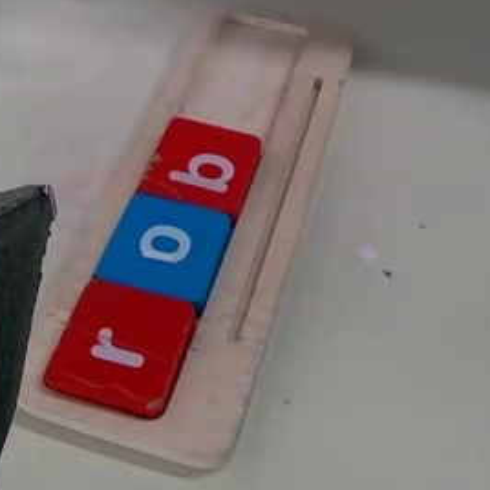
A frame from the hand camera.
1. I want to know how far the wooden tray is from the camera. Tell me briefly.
Close to 24.2 centimetres.
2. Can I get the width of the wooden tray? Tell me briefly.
6.1 centimetres or so.
